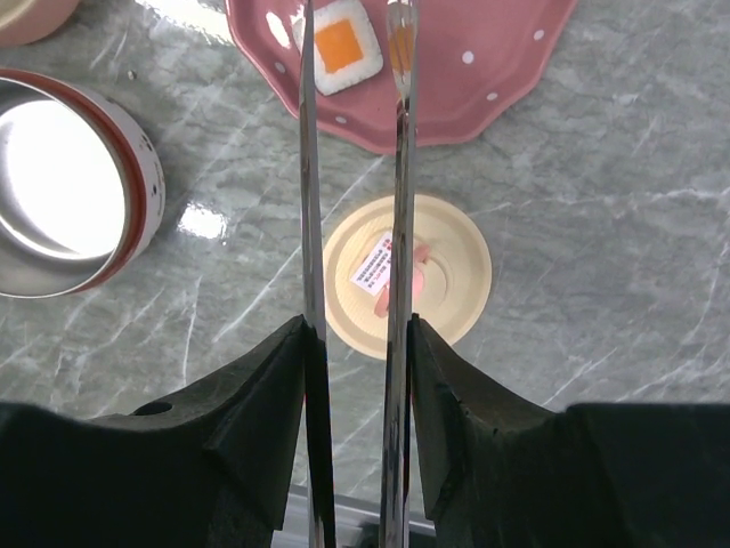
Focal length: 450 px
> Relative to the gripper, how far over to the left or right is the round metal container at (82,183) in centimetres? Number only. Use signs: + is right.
-17.2
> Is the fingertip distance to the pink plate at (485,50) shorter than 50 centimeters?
yes
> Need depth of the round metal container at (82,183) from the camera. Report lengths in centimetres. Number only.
26.9
